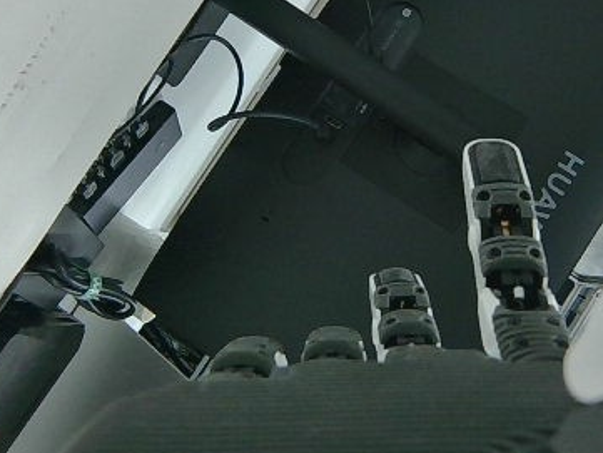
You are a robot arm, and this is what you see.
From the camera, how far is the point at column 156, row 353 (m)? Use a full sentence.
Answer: The z-distance from the camera to the point at column 156, row 353 is 0.859m.
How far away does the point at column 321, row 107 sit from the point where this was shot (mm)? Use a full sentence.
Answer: From the lens, the point at column 321, row 107 is about 697mm away.
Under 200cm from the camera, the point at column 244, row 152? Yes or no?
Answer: Yes.
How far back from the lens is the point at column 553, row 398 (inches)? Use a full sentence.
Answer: The range from the camera to the point at column 553, row 398 is 3.5in.
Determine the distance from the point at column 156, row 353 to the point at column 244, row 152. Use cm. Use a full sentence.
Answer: The distance from the point at column 156, row 353 to the point at column 244, row 152 is 27.1cm.
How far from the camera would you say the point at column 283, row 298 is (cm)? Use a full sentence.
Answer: The point at column 283, row 298 appears at a camera distance of 68.5cm.
